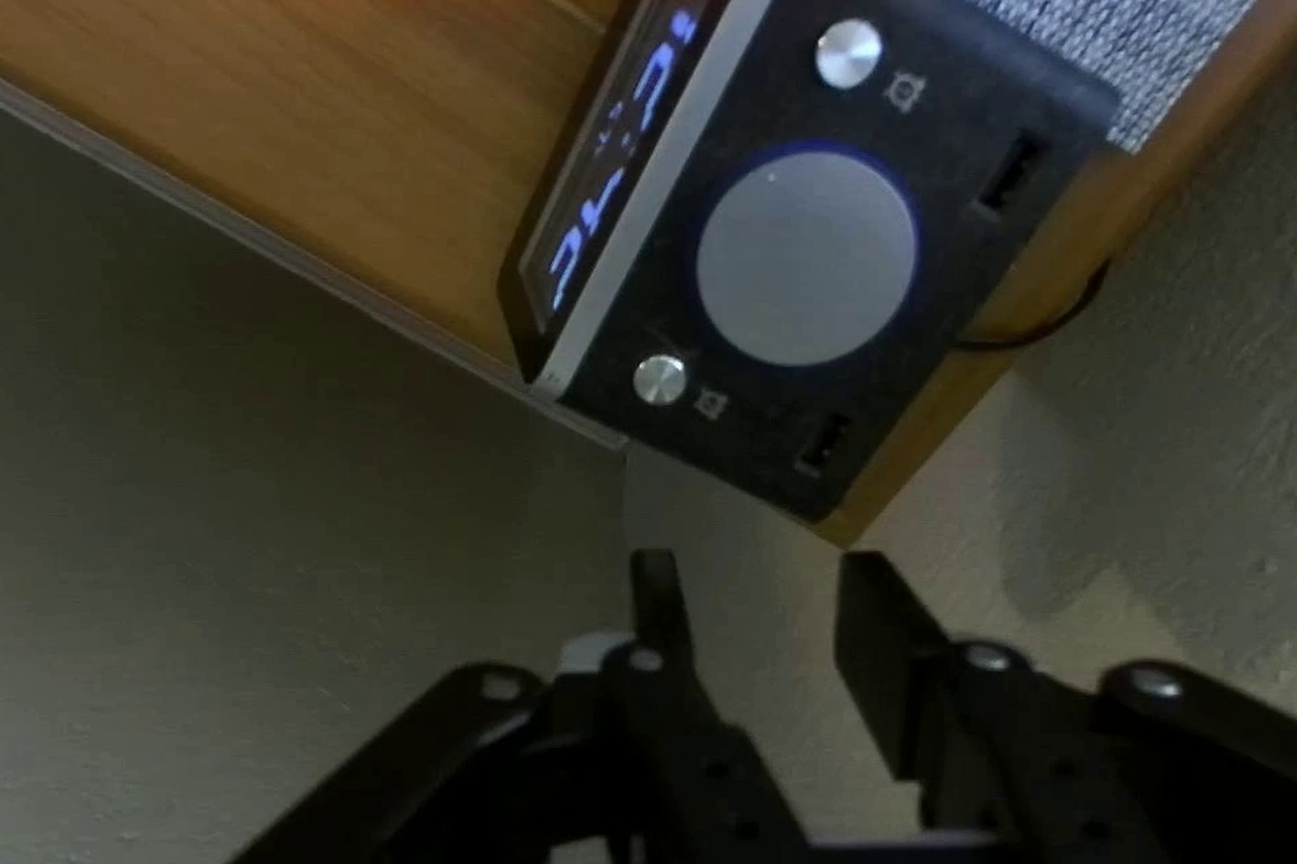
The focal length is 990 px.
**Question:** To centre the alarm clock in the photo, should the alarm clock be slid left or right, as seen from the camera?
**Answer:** Left.

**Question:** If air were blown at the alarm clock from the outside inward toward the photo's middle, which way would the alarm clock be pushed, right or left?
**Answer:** Left.

